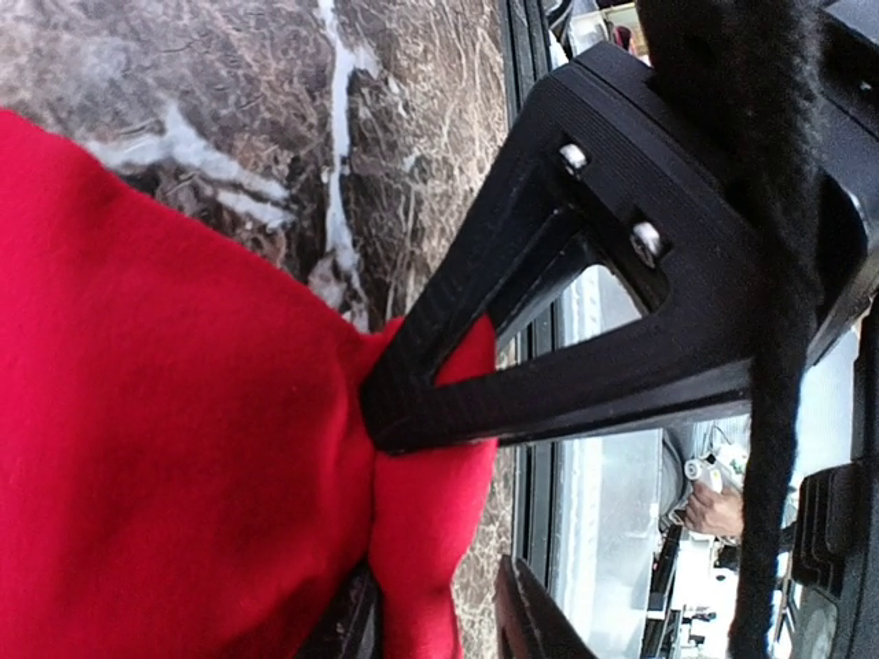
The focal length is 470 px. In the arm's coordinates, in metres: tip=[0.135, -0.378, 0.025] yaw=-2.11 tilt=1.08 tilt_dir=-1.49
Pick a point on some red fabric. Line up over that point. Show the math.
Red fabric: at (197, 488)
Where the gripper would land: (438, 576)
Error right in the picture ≈ -0.047 m
Error up in the picture ≈ 0.026 m
Picture right, in the arm's axes = (cos(yaw), sin(yaw)) = (cos(-2.11), sin(-2.11)) = (-0.513, -0.858)
Picture up, in the arm's axes = (-sin(yaw), cos(yaw)) = (0.858, -0.513)
Move = error right * picture right + error up * picture up = -0.047 * (-0.513, -0.858) + 0.026 * (0.858, -0.513) = (0.046, 0.027) m
Goal = tip + move = (0.135, -0.378) + (0.046, 0.027) = (0.181, -0.351) m
Length of the move = sqrt(0.046^2 + 0.027^2) = 0.053 m
Lined up to begin with (within 0.02 m)? 0.053 >= 0.02, so no
